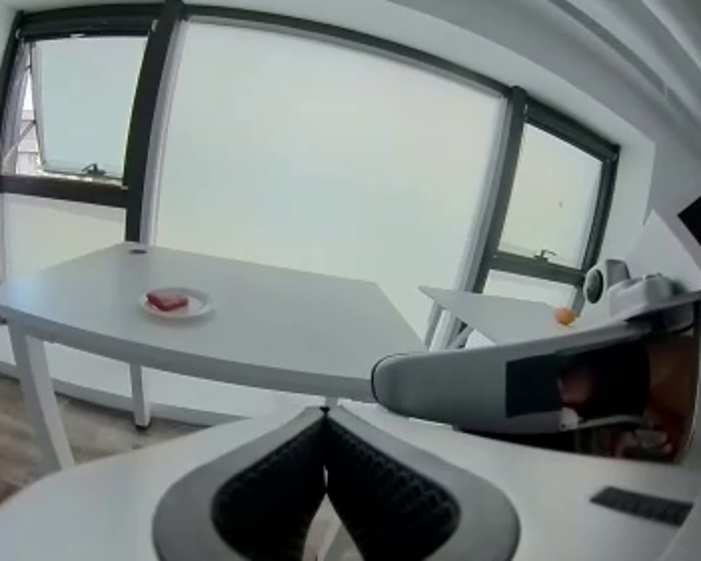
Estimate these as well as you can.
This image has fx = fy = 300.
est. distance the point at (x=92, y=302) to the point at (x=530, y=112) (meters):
1.862
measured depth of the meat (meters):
0.511
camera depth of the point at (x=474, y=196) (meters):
1.428
